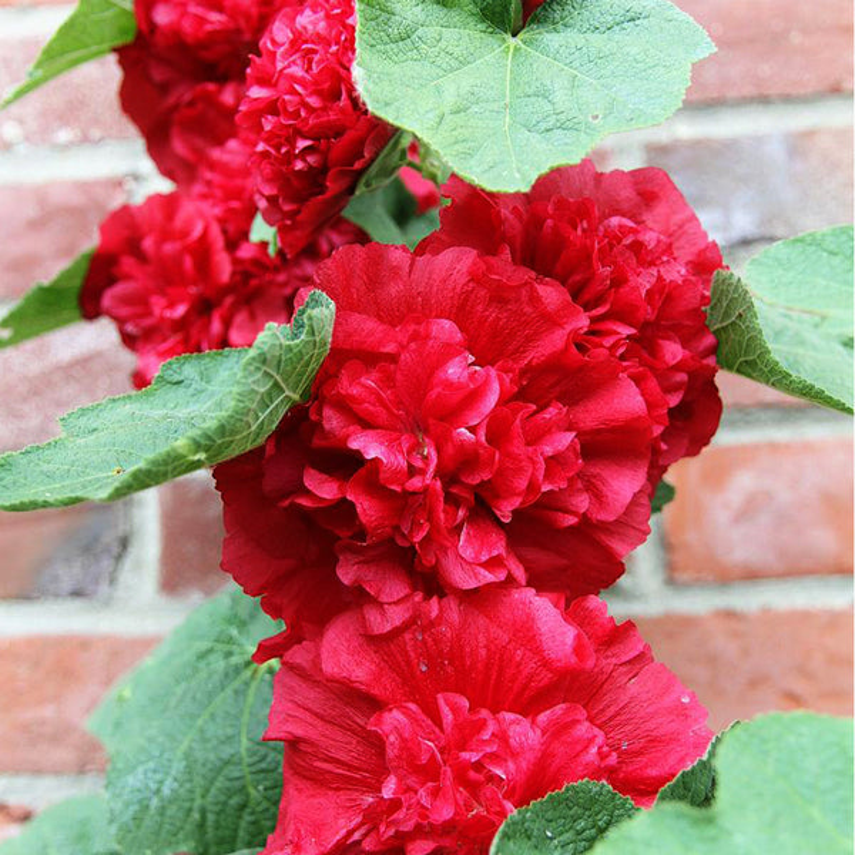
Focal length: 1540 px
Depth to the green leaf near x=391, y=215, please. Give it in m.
0.433

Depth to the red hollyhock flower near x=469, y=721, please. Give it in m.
0.323

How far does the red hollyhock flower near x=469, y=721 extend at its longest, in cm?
8.6

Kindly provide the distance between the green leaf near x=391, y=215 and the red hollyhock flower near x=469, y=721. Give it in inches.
6.5

